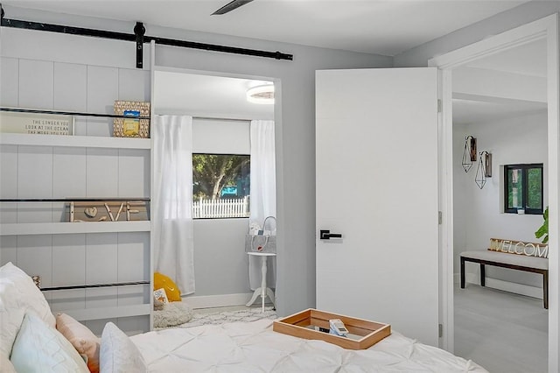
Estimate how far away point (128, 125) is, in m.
3.275
